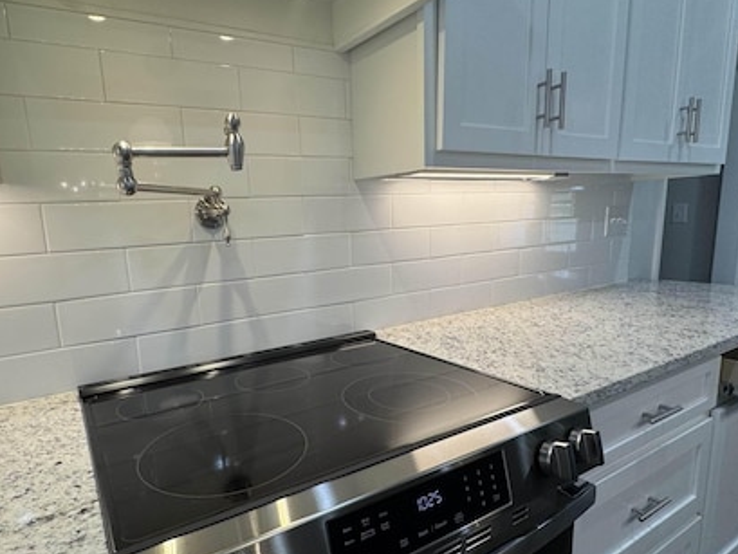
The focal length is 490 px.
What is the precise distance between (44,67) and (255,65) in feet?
1.46

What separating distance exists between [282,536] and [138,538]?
16 cm

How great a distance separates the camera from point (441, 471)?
2.24 feet

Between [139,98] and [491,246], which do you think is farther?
[491,246]

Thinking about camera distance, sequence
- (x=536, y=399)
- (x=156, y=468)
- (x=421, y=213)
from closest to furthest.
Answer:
1. (x=156, y=468)
2. (x=536, y=399)
3. (x=421, y=213)

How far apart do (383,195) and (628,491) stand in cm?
93

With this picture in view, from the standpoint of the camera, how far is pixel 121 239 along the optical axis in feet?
3.28

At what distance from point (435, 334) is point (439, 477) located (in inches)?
28.2

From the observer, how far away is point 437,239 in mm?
1512

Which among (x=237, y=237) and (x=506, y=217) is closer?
(x=237, y=237)

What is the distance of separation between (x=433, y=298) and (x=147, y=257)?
2.82ft

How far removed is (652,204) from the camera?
2230 millimetres

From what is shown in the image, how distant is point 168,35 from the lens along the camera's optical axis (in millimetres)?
1033

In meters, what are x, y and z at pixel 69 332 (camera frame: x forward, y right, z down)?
(0.95, -0.63, 0.12)

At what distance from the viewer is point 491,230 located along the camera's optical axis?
5.38ft

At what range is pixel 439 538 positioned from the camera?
66cm

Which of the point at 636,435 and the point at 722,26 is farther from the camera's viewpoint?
the point at 722,26

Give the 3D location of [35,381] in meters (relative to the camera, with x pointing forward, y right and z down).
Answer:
(0.92, -0.69, 0.22)

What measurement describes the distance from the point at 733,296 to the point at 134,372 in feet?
6.52

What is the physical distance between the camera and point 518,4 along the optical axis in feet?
3.81

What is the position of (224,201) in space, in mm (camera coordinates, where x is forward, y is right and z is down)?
(1121, -344, -174)

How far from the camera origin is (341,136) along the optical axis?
130 centimetres

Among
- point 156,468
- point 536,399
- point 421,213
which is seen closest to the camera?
point 156,468
